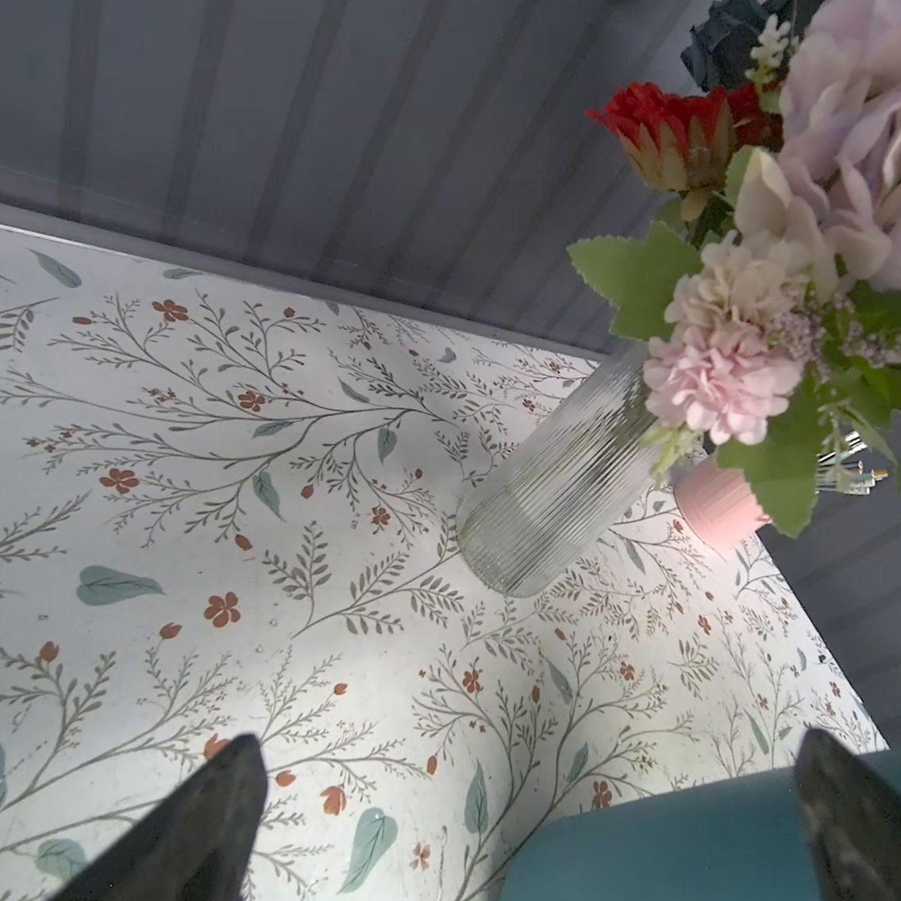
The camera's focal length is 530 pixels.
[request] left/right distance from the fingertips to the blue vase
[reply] Approximately 2.4 inches to the right.
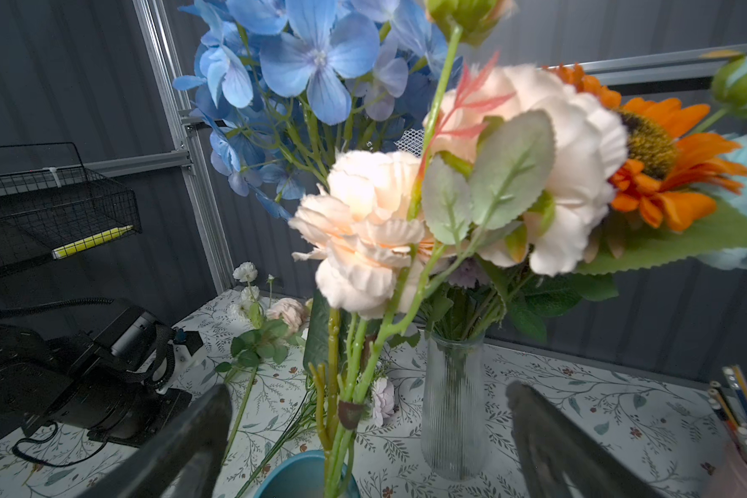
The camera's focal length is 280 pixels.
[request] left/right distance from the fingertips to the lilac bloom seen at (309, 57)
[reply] Approximately 1.1 inches to the left.
